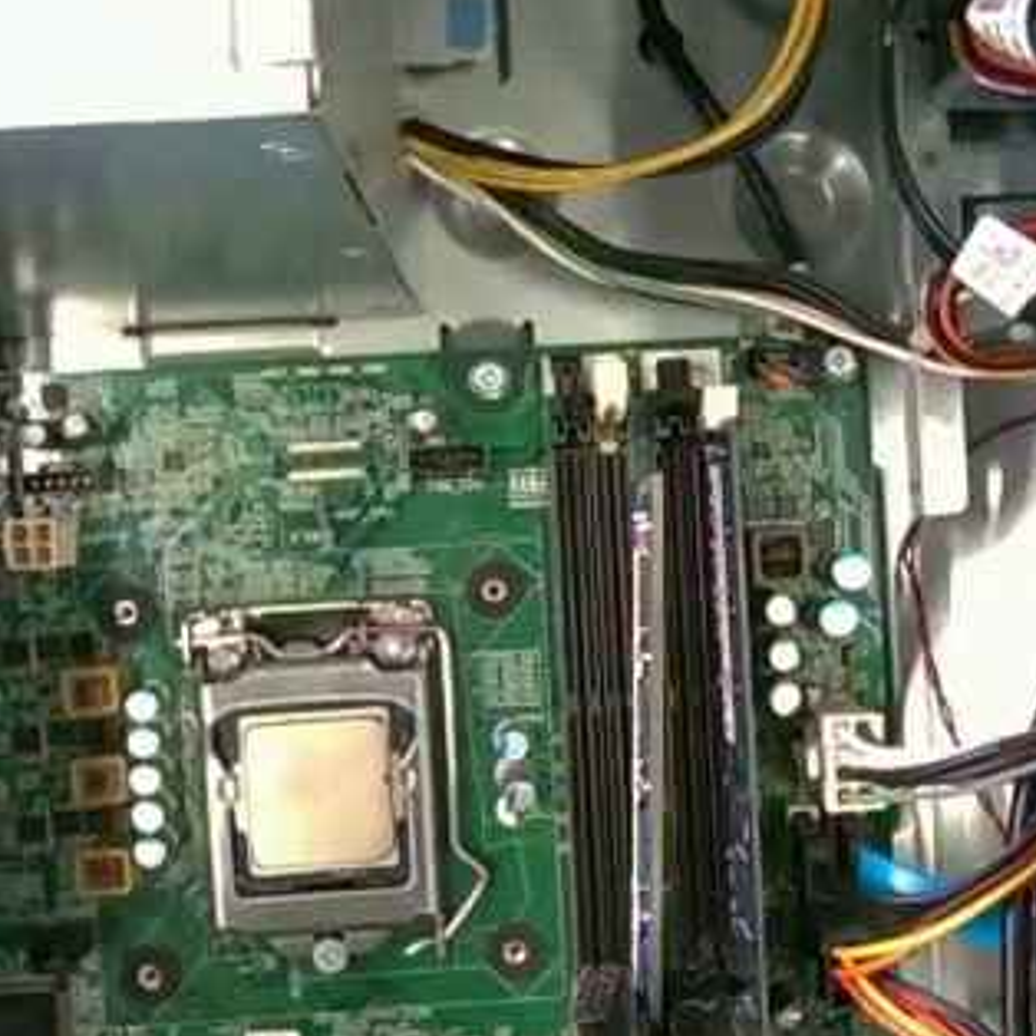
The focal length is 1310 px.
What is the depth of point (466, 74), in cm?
28.1
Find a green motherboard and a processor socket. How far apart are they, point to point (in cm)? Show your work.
Green motherboard: pixel (183, 529), depth ≈ 26.8 cm
Processor socket: pixel (311, 793), depth ≈ 26.4 cm
Offset in the image plane ≈ 6.0 cm
Depth offset = 26.8 - 26.4 = 0.4 cm
Total distance = sqrt(offset in the image plane^2 + depth offset^2) = sqrt(6.0^2 + 0.4^2) = 6.0 cm
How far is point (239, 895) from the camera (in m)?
0.264
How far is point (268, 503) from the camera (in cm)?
26.9
